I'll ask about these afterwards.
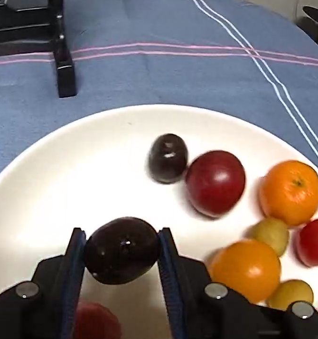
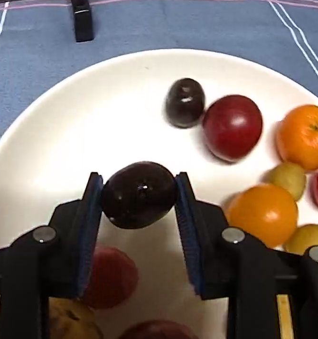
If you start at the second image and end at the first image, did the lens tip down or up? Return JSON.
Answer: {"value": "up"}
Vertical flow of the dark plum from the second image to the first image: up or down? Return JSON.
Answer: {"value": "down"}
